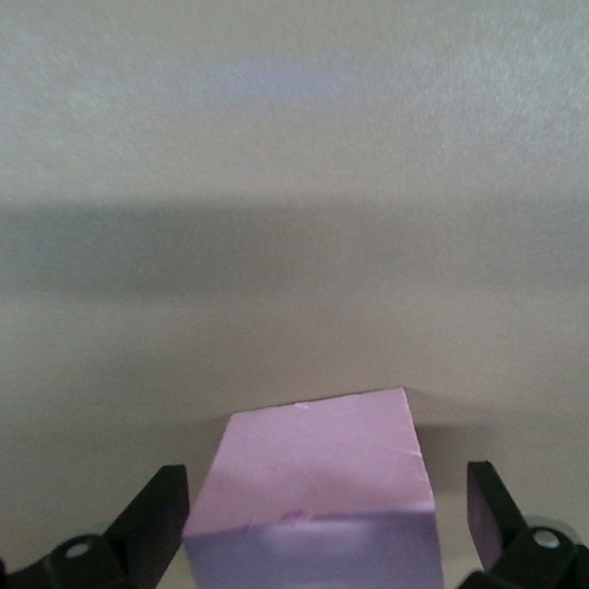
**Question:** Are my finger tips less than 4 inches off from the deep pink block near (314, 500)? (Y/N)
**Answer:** Y

